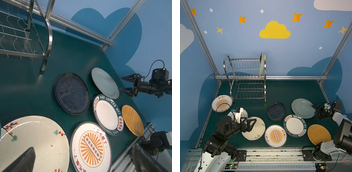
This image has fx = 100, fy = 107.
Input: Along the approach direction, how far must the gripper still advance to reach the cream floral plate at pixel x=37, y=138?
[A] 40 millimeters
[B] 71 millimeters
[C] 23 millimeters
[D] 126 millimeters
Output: D
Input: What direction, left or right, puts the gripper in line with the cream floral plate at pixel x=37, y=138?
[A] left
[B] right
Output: A
